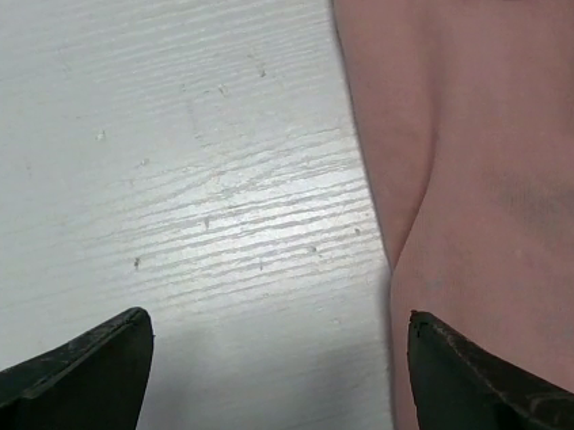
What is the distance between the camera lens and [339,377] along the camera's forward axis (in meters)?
0.20

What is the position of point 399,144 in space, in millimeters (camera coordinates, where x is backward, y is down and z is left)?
(-207, -27, -43)

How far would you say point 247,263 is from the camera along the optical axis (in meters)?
0.21

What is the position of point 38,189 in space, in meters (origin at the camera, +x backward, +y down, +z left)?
(-0.207, -0.010, 0.095)

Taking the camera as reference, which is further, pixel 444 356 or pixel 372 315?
pixel 372 315

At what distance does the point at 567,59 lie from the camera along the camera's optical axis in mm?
216

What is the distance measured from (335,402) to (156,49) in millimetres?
155

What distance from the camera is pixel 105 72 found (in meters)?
0.22

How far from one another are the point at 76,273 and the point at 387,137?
129 mm

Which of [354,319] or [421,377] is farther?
[354,319]

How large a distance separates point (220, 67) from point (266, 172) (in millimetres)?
47

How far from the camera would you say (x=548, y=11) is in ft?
0.72

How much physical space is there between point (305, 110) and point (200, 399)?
120 millimetres

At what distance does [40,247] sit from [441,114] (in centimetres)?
16.2

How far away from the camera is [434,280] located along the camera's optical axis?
0.646ft

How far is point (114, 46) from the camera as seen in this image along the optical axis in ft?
0.71

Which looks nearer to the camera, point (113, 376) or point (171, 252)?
point (113, 376)

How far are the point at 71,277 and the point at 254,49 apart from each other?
115 mm

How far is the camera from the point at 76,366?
0.10 metres

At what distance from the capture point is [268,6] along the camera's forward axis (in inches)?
8.80

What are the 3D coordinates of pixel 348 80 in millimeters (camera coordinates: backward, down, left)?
(-220, -54, -25)
